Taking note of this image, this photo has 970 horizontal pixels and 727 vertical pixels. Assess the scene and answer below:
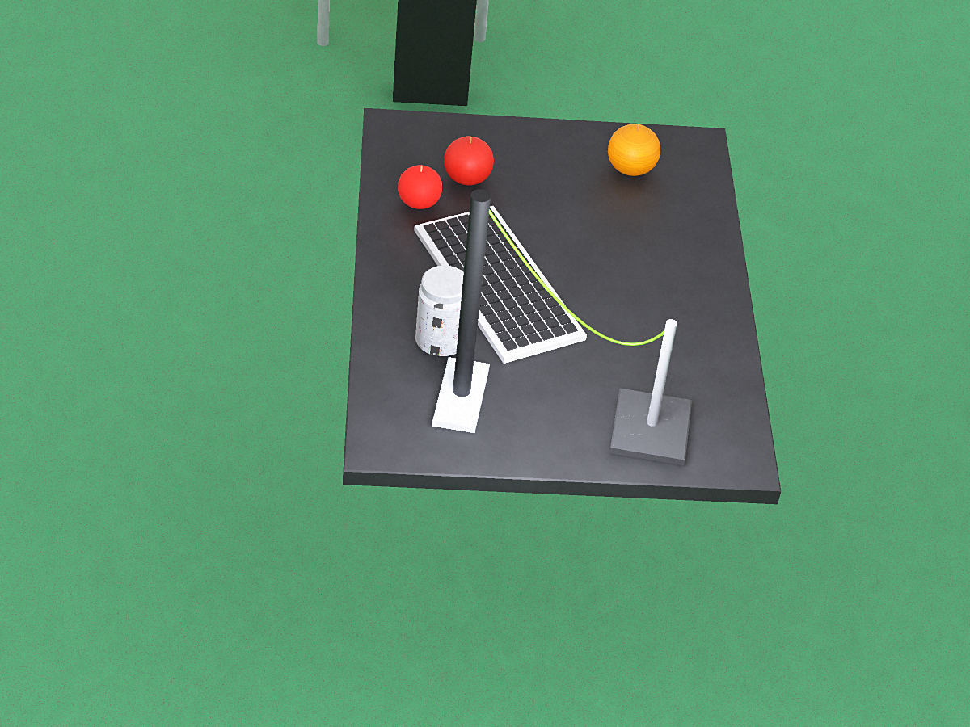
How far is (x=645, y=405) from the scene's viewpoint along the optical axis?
2697 mm

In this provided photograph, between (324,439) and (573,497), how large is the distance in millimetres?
494

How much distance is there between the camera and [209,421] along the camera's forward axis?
383.3 centimetres

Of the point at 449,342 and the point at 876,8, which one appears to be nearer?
the point at 449,342

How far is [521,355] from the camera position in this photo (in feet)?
9.046

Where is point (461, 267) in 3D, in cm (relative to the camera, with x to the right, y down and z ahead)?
(-3.3, -13.8, 286.5)

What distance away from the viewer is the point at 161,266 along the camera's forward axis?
4.136 metres

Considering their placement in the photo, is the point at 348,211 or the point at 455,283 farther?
the point at 348,211

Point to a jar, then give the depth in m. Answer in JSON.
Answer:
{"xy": [439, 310], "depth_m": 2.687}

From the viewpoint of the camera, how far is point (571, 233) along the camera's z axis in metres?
2.965

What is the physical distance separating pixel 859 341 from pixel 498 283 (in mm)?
1502

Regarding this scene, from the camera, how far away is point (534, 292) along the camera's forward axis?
2.839 m

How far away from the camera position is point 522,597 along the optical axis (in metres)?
3.582

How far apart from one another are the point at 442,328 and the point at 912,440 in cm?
154.4

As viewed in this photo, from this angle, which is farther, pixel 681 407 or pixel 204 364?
pixel 204 364

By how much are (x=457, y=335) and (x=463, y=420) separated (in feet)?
0.456

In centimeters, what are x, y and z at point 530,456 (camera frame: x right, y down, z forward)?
(6.1, 12.4, 263.3)

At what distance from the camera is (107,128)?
175.11 inches
